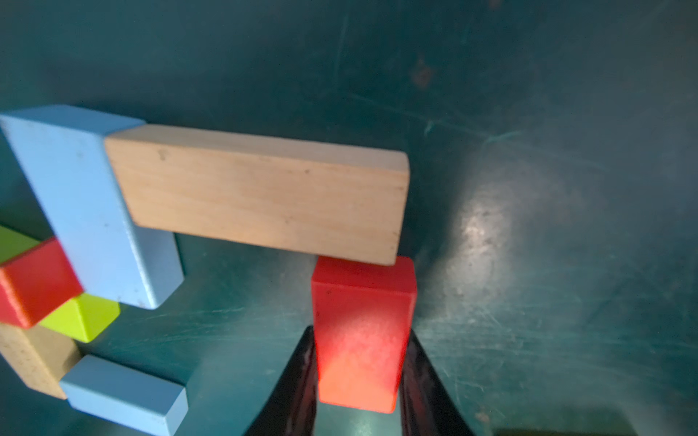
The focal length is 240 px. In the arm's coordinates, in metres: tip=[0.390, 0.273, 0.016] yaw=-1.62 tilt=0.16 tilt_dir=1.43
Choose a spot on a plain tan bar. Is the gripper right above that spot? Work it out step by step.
Plain tan bar: pixel (260, 193)
Where the gripper would land: (359, 354)
Error right in the picture: about -0.024 m
Error up in the picture: about 0.065 m
Picture right, in the arm's axes = (cos(yaw), sin(yaw)) = (cos(-1.62), sin(-1.62)) = (-0.049, -0.999)
Picture up, in the arm's axes = (-sin(yaw), cos(yaw)) = (0.999, -0.049)
Move = error right * picture right + error up * picture up = -0.024 * (-0.049, -0.999) + 0.065 * (0.999, -0.049) = (0.066, 0.021) m
New position = tip + move = (0.390, 0.273) + (0.066, 0.021) = (0.456, 0.294) m
Length of the move = sqrt(0.066^2 + 0.021^2) = 0.069 m
Lined up (within 0.02 m)? 0.069 >= 0.02, so no
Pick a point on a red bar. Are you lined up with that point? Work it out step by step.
Red bar: pixel (362, 298)
Where the gripper would land: (359, 354)
Error right in the picture: about 0.001 m
Error up in the picture: about 0.038 m
Picture right, in the arm's axes = (cos(yaw), sin(yaw)) = (cos(-1.62), sin(-1.62)) = (-0.049, -0.999)
Picture up, in the arm's axes = (-sin(yaw), cos(yaw)) = (0.999, -0.049)
Move = error right * picture right + error up * picture up = 0.001 * (-0.049, -0.999) + 0.038 * (0.999, -0.049) = (0.038, -0.003) m
New position = tip + move = (0.390, 0.273) + (0.038, -0.003) = (0.428, 0.270) m
Length of the move = sqrt(0.038^2 + (-0.003)^2) = 0.038 m
Lined up (within 0.02 m)? 0.038 >= 0.02, so no
